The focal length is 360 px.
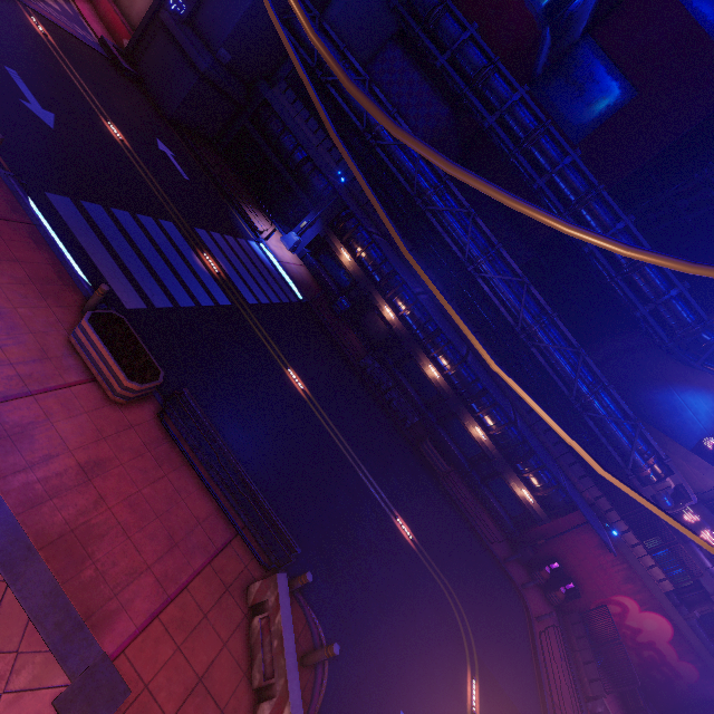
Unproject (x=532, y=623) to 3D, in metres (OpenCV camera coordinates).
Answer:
(9.52, 14.42, 19.34)

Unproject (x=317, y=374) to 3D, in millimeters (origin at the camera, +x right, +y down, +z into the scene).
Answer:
(-1967, 859, 17734)

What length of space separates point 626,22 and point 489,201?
15.3 metres

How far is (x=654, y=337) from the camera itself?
74.3 feet

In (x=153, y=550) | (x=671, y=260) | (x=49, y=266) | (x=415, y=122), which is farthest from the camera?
(x=415, y=122)

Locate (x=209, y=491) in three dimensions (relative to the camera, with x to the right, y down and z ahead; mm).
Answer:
(-3743, 3404, 9039)

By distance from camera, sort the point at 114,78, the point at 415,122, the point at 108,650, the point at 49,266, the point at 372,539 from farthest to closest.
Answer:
the point at 415,122, the point at 114,78, the point at 372,539, the point at 49,266, the point at 108,650

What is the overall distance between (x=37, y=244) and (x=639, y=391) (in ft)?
121

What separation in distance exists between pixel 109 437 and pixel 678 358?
94.9 ft

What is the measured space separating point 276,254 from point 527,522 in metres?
24.5

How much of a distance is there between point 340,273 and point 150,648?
2261cm

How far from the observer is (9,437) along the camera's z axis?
21.6 feet

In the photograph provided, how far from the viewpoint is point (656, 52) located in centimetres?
2692

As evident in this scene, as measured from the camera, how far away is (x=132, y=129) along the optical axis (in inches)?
711

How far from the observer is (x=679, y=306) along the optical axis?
835 inches

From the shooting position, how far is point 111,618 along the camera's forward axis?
616 centimetres

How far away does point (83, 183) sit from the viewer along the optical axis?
1270 centimetres

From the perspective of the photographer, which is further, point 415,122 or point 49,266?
point 415,122

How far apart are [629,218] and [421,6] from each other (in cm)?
1871

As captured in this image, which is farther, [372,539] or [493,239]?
[493,239]

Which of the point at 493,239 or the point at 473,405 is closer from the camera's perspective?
the point at 493,239

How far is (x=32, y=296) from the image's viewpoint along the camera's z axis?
8.54 m

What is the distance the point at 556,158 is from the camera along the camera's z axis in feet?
71.8
